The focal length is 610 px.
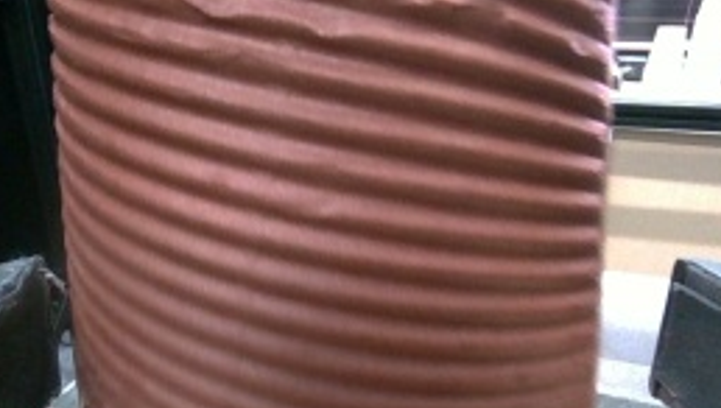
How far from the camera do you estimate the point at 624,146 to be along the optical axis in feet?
4.656

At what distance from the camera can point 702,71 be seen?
144.7 centimetres

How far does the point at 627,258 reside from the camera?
1495mm

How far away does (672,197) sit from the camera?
4.675ft

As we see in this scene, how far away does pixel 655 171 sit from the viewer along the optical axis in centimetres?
141.8

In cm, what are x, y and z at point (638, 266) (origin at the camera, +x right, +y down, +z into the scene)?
(65.4, 15.2, 149.4)

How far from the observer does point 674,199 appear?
142.3 cm

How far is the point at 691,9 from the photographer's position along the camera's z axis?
5.307 feet

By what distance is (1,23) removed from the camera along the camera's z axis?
45.29 inches

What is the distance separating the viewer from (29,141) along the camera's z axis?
122.2 centimetres
